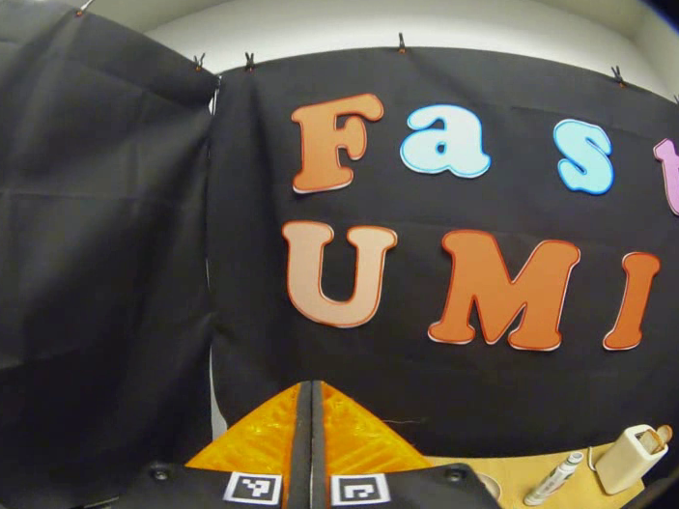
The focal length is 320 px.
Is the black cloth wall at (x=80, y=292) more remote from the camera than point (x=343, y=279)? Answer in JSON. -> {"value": false}
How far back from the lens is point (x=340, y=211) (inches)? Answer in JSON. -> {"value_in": 32.2}
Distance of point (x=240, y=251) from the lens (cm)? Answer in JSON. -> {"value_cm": 96.6}
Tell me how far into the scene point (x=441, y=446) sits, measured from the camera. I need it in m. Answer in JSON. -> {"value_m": 0.696}
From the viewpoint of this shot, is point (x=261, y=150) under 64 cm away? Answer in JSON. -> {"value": false}
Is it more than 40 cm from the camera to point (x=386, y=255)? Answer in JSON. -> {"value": true}
